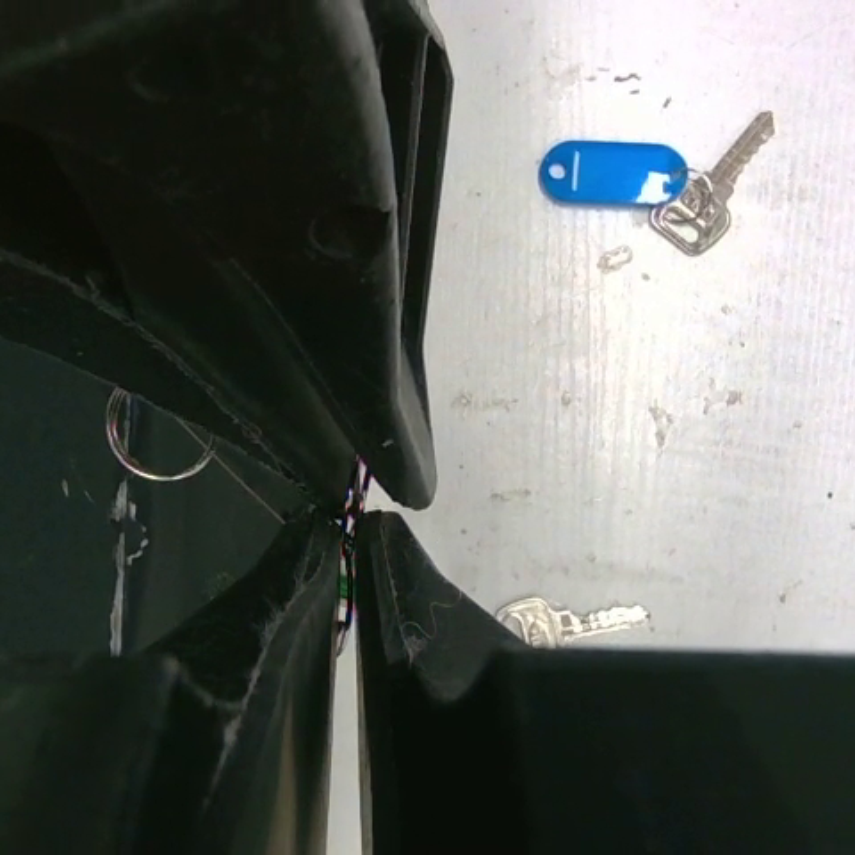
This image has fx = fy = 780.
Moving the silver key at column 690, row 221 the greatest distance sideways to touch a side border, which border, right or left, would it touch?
left
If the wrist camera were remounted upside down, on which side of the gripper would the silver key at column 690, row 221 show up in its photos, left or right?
left
